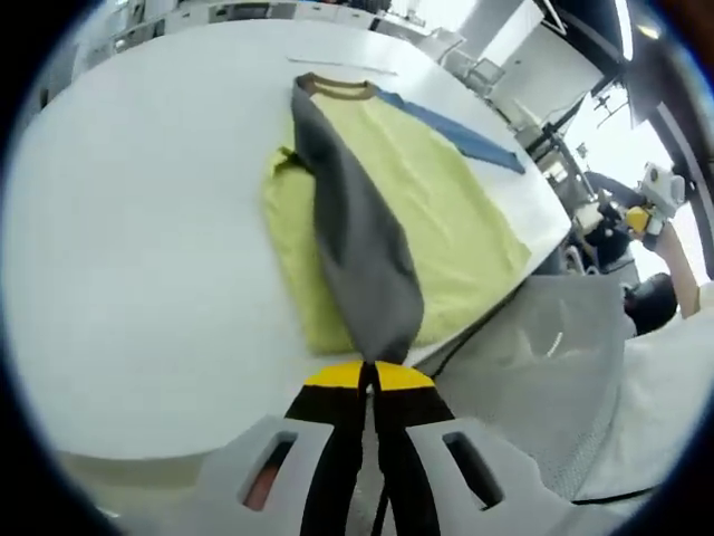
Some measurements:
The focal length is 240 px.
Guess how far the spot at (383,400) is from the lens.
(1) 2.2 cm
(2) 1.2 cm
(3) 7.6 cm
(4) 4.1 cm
(3) 7.6 cm
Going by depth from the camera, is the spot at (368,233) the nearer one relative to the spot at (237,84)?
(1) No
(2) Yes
(2) Yes
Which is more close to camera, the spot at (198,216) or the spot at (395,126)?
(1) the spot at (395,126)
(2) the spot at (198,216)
(2) the spot at (198,216)
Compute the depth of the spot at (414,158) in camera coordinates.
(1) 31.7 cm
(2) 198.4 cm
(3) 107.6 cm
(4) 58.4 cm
(1) 31.7 cm
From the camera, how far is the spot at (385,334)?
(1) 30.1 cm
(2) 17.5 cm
(2) 17.5 cm
